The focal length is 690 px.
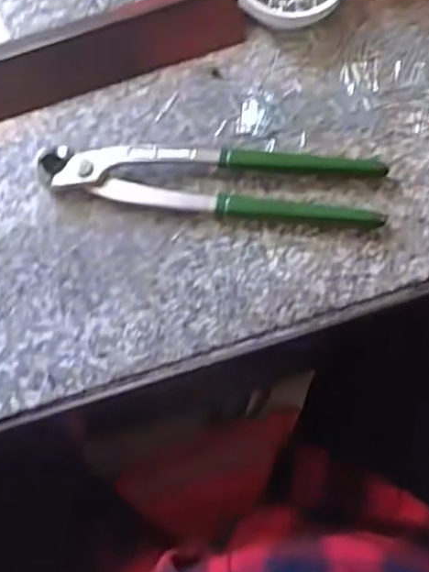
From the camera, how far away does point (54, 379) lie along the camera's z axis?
391mm

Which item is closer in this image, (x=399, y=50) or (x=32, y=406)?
(x=32, y=406)

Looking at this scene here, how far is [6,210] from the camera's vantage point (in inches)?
16.16

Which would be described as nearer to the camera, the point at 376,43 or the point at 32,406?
the point at 32,406

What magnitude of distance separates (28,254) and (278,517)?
0.881 feet

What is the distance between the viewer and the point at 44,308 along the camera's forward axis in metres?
0.400

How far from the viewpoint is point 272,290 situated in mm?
401

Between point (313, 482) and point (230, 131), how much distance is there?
0.965ft

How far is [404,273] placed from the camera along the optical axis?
0.403m

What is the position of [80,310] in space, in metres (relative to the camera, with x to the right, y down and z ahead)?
(-0.077, 0.014, 0.399)

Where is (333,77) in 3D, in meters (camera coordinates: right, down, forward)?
(0.074, -0.130, 0.426)

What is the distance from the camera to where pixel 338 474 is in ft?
1.974

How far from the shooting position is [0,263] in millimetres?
405

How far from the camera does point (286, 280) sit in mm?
402

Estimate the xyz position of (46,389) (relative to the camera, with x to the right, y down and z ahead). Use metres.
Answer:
(-0.093, 0.057, 0.390)

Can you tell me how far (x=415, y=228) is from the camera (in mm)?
408

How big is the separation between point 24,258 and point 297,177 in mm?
168

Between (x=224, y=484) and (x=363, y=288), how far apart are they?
0.570 m

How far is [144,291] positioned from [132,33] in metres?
0.157

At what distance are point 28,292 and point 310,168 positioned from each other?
0.594 feet
